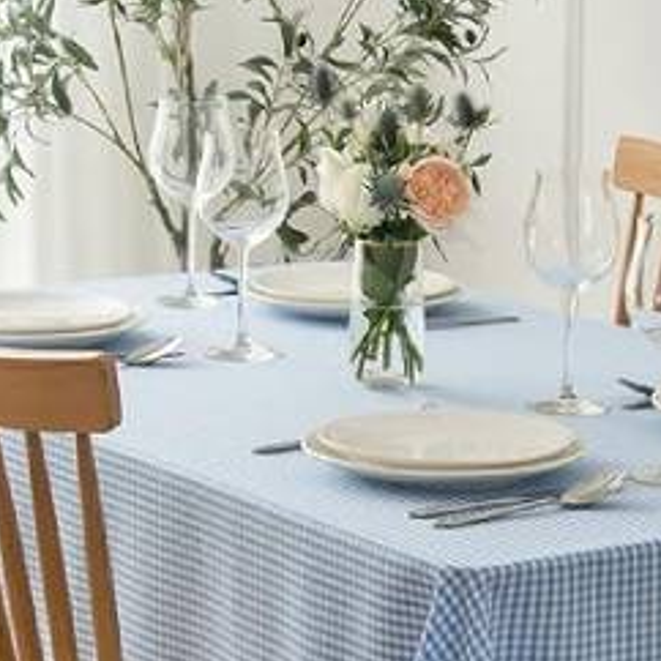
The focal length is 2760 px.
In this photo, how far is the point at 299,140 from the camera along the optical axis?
4607 mm

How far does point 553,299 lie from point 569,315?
6.33 ft

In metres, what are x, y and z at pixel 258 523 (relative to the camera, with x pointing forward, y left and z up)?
(2.48, 0.07, -0.17)

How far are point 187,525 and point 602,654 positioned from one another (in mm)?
466

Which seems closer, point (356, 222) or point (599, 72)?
point (356, 222)

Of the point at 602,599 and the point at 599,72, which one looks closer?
the point at 602,599

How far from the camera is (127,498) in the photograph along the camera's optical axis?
8.80 feet

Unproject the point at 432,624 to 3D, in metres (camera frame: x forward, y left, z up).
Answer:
(2.24, -0.08, -0.24)

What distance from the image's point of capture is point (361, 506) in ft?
8.04

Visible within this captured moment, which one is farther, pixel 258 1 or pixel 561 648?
pixel 258 1

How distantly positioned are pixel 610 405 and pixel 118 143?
1.85 meters

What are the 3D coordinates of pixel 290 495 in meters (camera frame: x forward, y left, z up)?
(2.49, 0.04, -0.15)

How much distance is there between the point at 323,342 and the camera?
10.6ft

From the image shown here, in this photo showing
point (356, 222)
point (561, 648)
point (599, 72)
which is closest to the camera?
point (561, 648)

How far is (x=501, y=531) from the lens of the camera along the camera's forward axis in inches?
93.5

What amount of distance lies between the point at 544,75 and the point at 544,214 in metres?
2.09

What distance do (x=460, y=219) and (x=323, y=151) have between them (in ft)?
0.65

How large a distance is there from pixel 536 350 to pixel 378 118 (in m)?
0.46

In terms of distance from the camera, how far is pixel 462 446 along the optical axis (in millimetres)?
2594

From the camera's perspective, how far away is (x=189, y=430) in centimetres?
276

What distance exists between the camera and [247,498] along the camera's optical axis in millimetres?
2498

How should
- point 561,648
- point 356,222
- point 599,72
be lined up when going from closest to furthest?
point 561,648
point 356,222
point 599,72

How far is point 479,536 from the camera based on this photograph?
2358 millimetres
